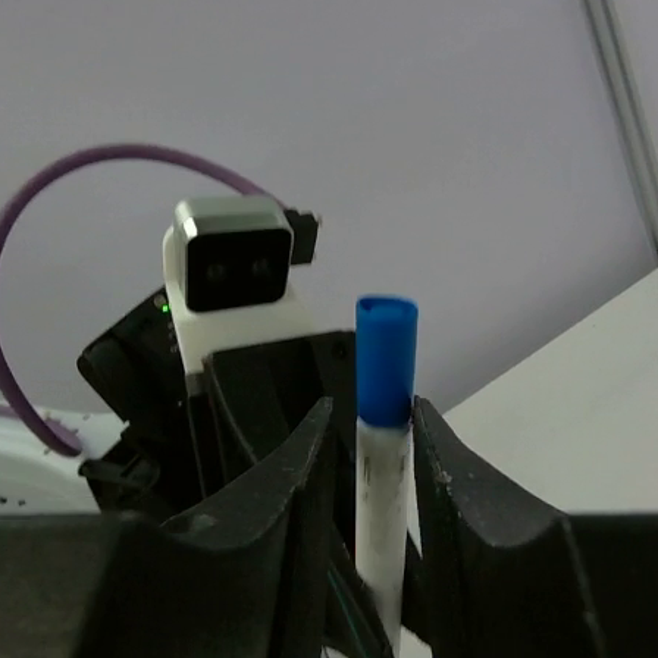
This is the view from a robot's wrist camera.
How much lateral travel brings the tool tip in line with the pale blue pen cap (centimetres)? right 0.3 cm
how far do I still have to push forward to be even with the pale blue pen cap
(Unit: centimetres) 0.8 cm
